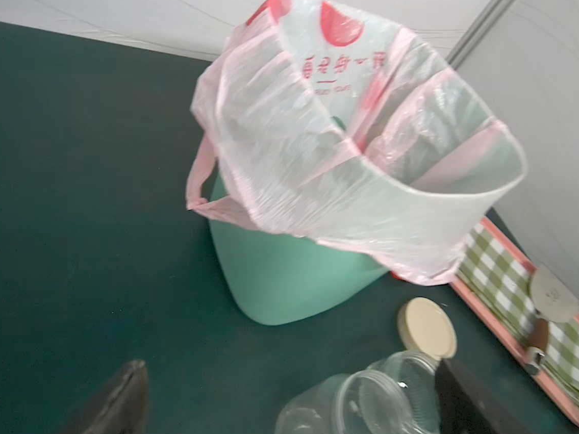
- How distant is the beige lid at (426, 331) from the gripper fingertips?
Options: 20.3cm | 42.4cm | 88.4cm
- 42.4cm
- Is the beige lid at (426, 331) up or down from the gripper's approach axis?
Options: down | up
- down
